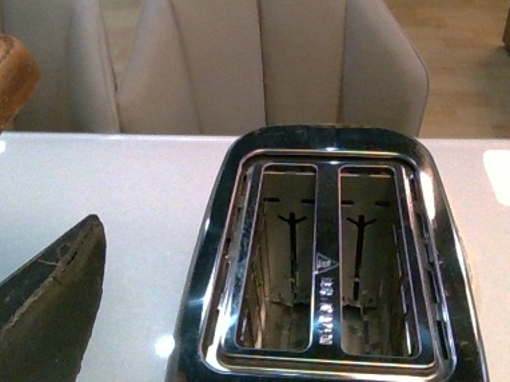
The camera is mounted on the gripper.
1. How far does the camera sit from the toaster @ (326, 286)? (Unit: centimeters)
Around 28.5 centimetres
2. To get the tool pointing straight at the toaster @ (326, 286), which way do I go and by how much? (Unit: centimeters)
Right 1.7 centimetres; down 15.1 centimetres
